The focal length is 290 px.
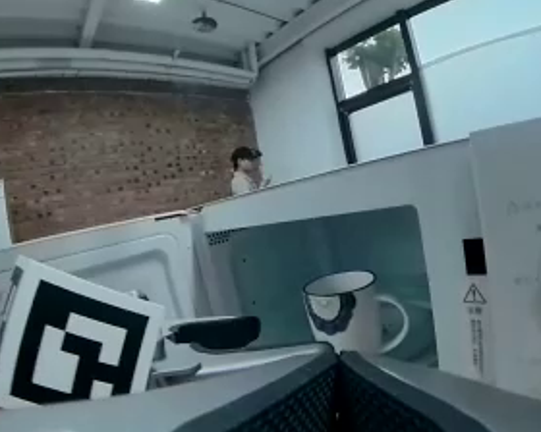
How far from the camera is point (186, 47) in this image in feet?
9.70

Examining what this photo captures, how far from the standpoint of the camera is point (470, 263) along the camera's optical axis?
0.14 m

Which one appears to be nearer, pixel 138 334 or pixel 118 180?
pixel 138 334

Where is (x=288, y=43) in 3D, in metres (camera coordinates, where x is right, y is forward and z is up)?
(0.126, 2.850, 1.822)

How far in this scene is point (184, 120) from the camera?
121.57 inches

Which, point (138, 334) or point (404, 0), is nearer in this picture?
point (138, 334)

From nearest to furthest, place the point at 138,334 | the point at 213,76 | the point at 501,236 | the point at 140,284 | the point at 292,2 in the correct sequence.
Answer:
the point at 501,236
the point at 138,334
the point at 140,284
the point at 292,2
the point at 213,76

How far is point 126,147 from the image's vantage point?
2.74 m

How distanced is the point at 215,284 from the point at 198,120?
3095mm

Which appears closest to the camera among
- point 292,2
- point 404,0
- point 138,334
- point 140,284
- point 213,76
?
point 138,334

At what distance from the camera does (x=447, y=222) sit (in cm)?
14.8

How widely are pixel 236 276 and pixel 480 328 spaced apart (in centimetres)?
31.7

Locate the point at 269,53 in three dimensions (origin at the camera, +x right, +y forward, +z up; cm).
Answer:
(-7.2, 306.6, 181.5)

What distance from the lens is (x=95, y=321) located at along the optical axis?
121 mm

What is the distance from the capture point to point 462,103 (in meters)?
1.93

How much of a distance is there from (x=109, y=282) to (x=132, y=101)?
2980mm

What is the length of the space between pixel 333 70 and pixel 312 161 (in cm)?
98.7

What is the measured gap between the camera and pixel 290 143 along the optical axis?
3.24 m

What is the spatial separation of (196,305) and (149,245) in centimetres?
9.5

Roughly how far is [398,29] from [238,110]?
2.01 metres

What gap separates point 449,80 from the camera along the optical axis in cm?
197.5

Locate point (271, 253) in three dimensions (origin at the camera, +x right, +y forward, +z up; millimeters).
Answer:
(1, 452, -58)

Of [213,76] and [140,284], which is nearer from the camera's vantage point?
[140,284]
